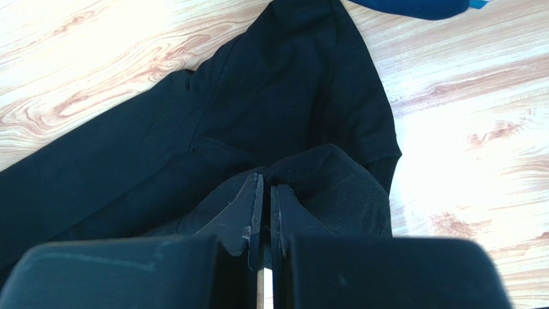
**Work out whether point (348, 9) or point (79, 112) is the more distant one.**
I think point (79, 112).

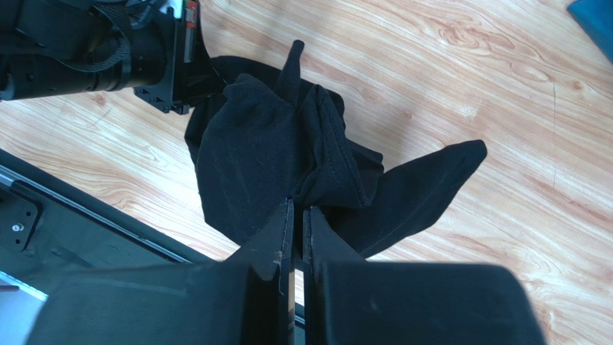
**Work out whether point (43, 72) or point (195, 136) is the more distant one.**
I think point (195, 136).

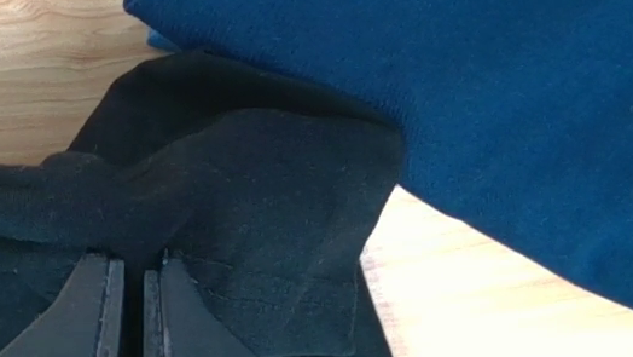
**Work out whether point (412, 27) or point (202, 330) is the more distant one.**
I think point (412, 27).

